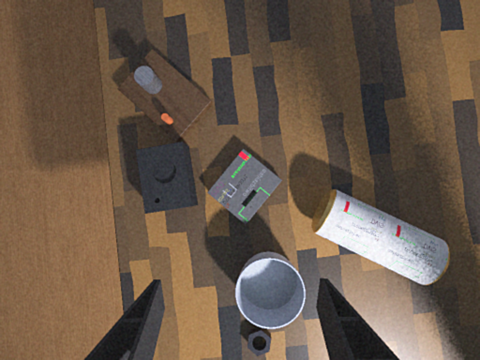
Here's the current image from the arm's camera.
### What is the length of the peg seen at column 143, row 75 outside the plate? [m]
0.03 meters.

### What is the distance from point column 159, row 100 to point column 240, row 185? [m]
0.14 meters.

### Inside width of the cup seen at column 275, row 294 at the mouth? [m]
0.07 meters.

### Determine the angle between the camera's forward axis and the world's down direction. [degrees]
4 degrees.

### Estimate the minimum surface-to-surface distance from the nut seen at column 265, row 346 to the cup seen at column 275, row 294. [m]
0.02 meters.

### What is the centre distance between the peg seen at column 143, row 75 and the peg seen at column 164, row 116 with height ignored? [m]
0.05 meters.

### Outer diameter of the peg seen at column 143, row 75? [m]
0.02 meters.

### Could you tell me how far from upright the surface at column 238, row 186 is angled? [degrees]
90 degrees.

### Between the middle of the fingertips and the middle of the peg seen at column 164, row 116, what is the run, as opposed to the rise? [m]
0.16 meters.

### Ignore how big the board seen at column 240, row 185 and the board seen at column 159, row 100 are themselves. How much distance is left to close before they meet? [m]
0.07 meters.

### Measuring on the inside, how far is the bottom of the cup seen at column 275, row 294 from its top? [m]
0.04 meters.

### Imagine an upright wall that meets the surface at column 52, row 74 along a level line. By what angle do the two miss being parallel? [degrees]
90 degrees.

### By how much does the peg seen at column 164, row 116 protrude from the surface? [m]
0.02 meters.

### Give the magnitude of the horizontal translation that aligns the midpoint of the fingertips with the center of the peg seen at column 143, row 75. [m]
0.21 meters.

